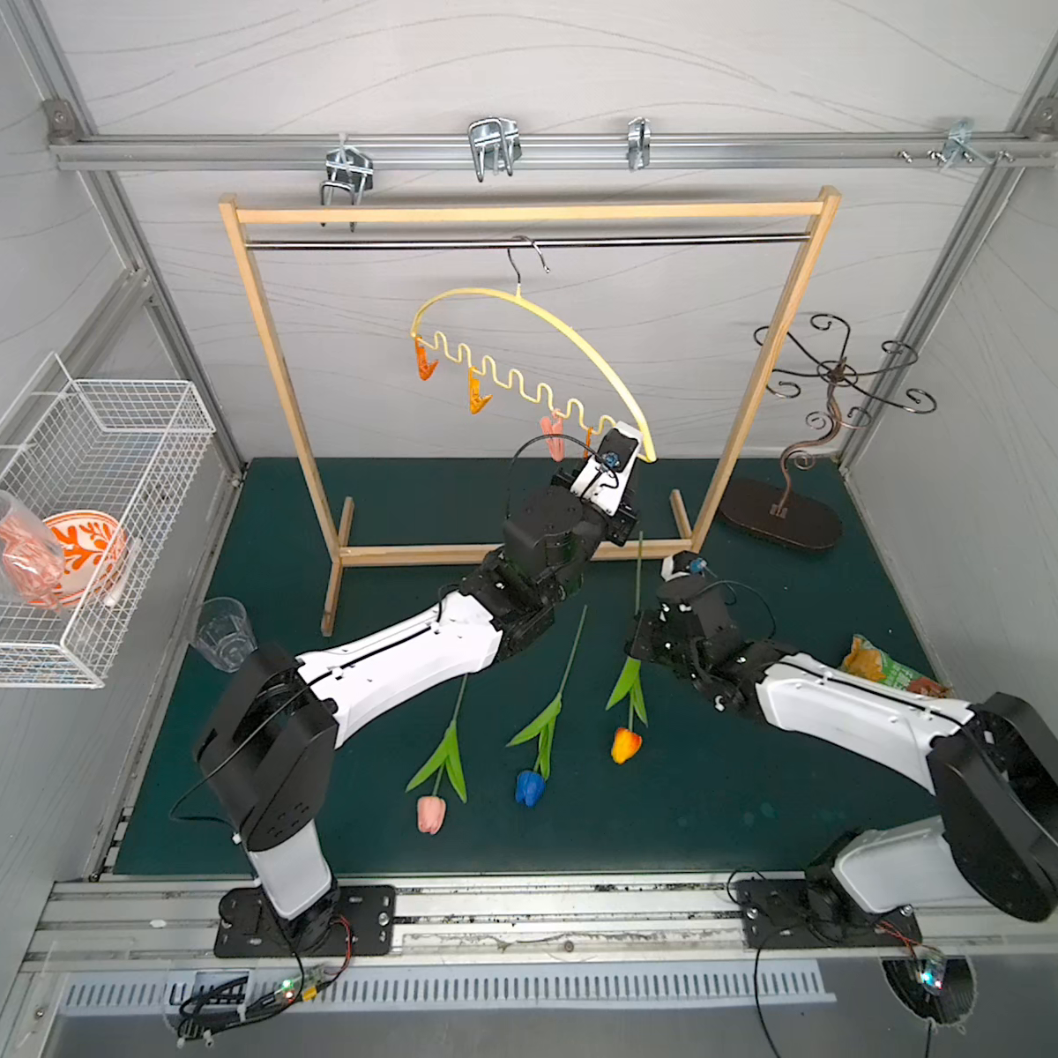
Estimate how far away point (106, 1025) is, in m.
0.70
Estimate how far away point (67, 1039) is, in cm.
69.0
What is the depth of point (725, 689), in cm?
65.4
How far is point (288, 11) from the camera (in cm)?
74.0
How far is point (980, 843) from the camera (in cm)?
44.8
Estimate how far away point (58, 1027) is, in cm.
69.5
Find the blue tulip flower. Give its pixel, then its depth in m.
(531, 784), 0.826 m
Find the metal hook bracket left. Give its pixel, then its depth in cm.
(349, 167), 80.5 cm
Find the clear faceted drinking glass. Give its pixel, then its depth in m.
(226, 638), 0.984 m
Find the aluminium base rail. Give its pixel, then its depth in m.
(86, 918), 0.750 m
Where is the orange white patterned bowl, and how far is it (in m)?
(93, 545), 0.690 m
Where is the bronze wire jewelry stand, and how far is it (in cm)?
(853, 389), 89.9 cm
